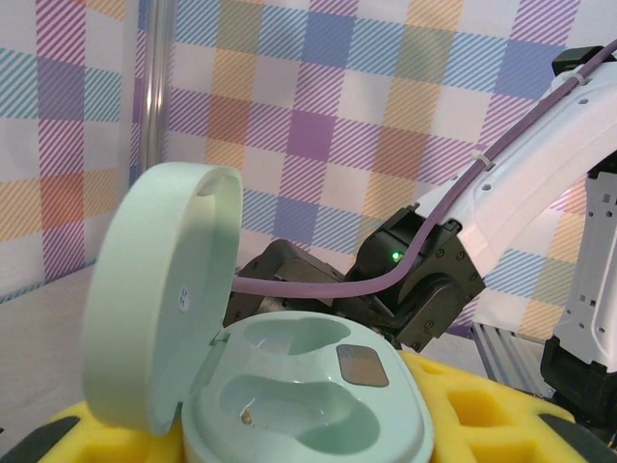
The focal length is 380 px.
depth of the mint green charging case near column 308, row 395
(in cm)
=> approximately 6.6 centimeters
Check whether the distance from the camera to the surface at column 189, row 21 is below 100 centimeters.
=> yes
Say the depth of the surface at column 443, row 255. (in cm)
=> approximately 24.7 centimeters
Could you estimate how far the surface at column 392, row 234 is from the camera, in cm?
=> approximately 28.5 centimeters
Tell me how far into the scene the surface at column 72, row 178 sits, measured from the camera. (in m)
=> approximately 0.648 meters
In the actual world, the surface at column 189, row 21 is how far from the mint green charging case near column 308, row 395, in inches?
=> approximately 33.3 inches
